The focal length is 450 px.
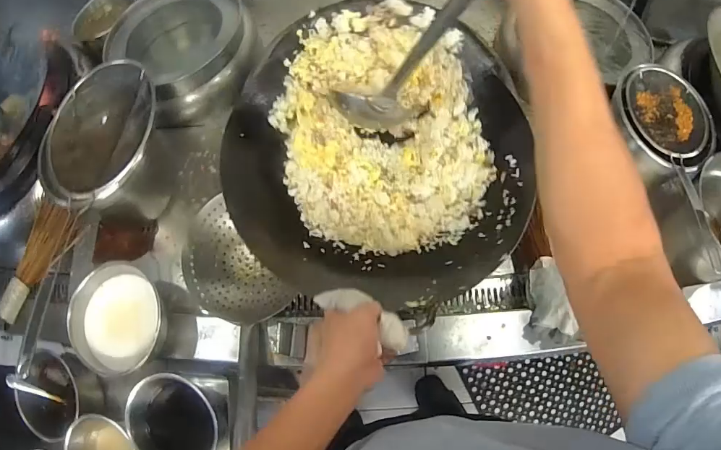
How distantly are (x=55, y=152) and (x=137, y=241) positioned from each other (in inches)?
9.10

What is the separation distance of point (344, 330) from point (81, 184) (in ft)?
1.590

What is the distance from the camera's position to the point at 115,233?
767mm

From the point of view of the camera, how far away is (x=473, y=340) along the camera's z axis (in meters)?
0.681

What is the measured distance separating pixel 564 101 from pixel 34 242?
3.006 ft

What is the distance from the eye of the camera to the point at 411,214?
0.642m

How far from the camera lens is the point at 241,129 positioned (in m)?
0.620

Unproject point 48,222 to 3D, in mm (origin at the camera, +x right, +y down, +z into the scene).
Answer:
(-627, 6, 729)

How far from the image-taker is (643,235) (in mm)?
280

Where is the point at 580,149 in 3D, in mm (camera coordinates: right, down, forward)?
(161, -55, 294)

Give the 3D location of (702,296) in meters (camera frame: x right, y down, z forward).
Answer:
(0.663, 0.156, 0.676)

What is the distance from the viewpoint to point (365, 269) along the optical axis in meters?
0.612

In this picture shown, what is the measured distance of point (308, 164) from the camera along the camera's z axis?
665 mm

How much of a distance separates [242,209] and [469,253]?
310 millimetres

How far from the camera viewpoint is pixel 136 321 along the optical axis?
2.179 feet

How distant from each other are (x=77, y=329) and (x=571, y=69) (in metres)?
0.769

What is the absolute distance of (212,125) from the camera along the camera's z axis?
2.991ft

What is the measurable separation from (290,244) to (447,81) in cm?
33.7
